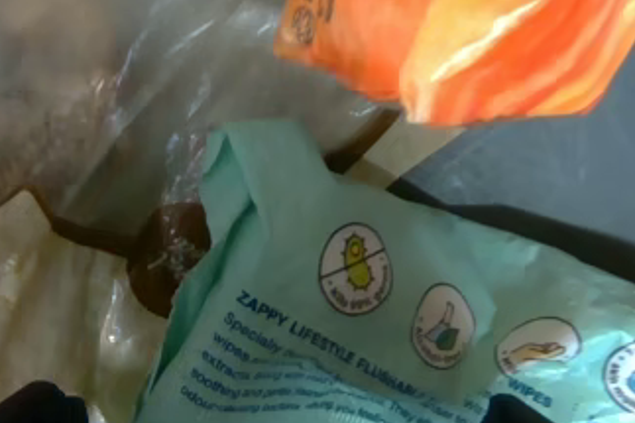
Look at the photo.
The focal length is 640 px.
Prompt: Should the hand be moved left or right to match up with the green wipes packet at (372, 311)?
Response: Right.

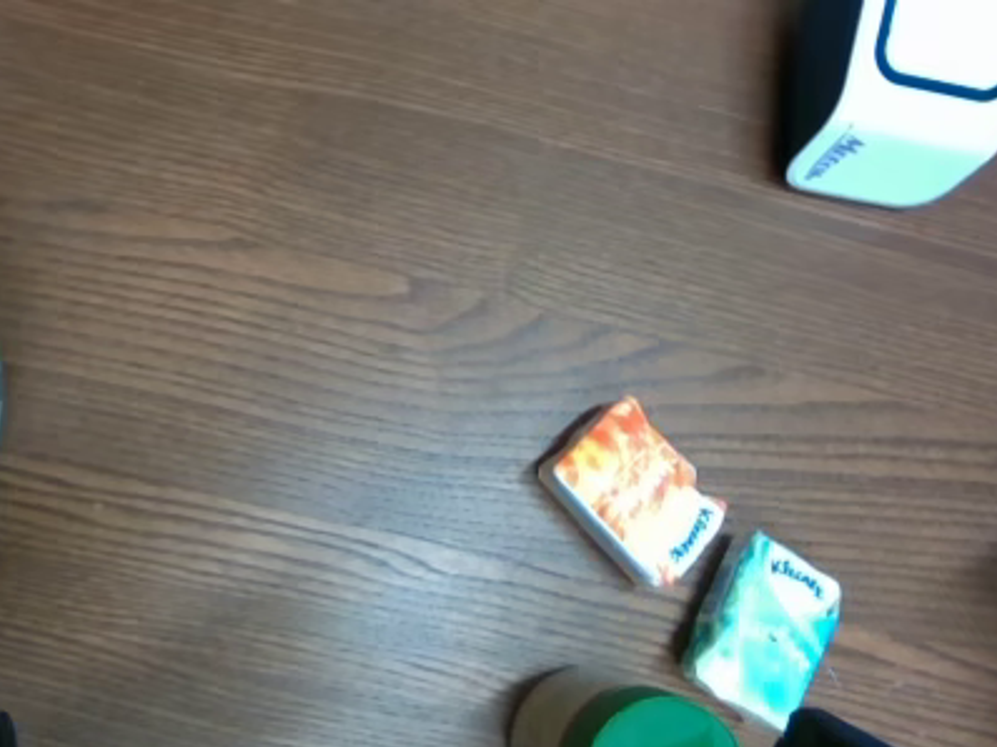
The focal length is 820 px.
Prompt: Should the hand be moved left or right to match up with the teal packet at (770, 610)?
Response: Right.

